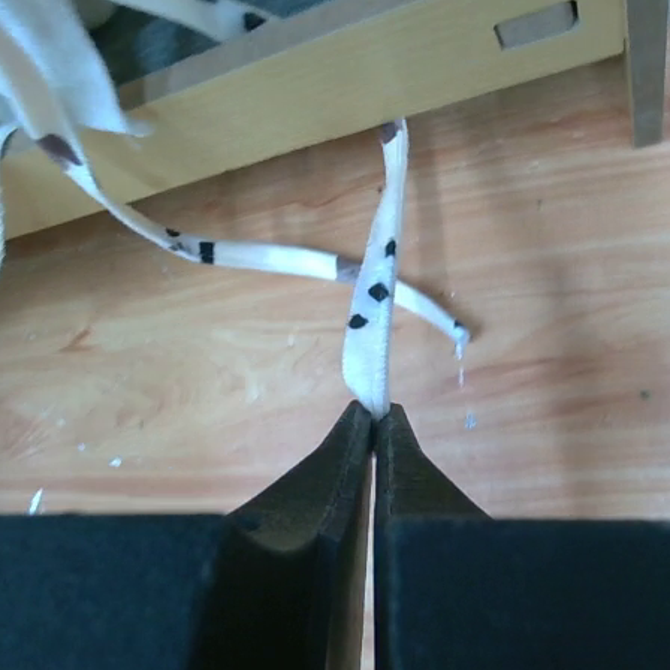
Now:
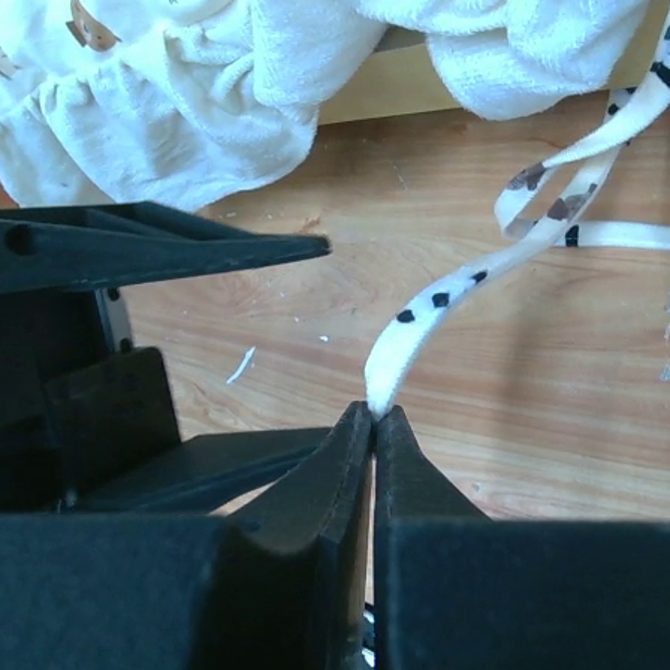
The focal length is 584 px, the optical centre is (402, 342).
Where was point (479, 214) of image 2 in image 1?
[251, 292]
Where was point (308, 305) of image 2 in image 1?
[92, 429]
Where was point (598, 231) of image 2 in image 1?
hidden
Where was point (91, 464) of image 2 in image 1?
out of view
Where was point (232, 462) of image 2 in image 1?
moved
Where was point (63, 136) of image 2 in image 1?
out of view
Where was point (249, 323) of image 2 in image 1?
[30, 464]
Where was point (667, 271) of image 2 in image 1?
[445, 313]
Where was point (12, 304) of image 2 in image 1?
out of view
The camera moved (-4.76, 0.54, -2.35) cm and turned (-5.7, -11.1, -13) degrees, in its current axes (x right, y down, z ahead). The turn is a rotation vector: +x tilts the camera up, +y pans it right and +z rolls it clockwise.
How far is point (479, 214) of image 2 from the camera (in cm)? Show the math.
Same point in image 1: (251, 292)
Lens distortion: small
With the camera's turn undone = (251, 292) rotated by (5.7, 11.1, 13) degrees = (386, 216)
Parallax in x = 386 - 479 = -93 px
Pixels from centre = 386 - 402 = -16 px
Depth = (focal length × move right - pixels from centre × move ahead) / parallax = (584 × (-4.76) - (-16) × (-2.35)) / (-93) = (-2779.84 - 37.6) / (-93) = -2817.44 / (-93) = 30.3 cm
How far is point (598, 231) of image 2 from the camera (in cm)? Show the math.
Same point in image 1: hidden, so can't triangulate
Estimated depth ≈ 26.5 cm
